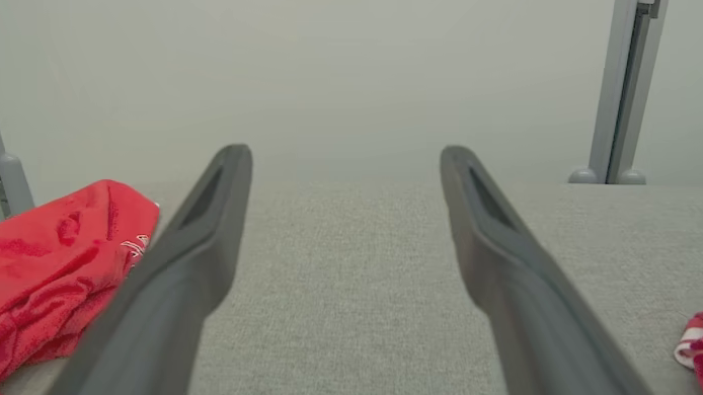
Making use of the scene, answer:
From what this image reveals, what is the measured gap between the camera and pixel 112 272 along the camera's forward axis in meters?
0.32

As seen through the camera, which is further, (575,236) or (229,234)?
(575,236)

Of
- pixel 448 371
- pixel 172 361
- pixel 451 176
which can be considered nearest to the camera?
pixel 172 361

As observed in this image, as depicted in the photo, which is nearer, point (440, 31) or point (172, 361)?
point (172, 361)

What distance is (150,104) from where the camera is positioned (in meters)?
0.78

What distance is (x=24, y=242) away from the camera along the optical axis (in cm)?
35.7

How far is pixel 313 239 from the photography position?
1.281 ft

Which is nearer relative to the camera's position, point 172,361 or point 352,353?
point 172,361

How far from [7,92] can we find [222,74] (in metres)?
0.38

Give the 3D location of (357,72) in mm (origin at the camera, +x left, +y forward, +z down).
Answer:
(-9, 710, -183)

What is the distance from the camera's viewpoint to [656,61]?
25.62 inches

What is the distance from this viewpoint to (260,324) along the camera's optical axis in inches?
12.24

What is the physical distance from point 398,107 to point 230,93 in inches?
10.20

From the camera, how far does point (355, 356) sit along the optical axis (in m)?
0.29

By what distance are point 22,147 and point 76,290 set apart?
70.2 centimetres

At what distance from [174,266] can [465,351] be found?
23.6 centimetres

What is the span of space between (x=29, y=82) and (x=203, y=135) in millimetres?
297

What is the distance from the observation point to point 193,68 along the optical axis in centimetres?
73.8

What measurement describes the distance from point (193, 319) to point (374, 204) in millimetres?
367

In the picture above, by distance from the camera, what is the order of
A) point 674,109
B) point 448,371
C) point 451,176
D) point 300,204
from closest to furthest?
1. point 451,176
2. point 448,371
3. point 300,204
4. point 674,109

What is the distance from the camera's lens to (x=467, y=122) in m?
0.73

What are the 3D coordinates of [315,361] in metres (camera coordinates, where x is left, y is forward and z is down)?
(0.019, 0.285, 0.089)

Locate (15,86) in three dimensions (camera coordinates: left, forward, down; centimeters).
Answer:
(55.0, 79.2, -18.0)
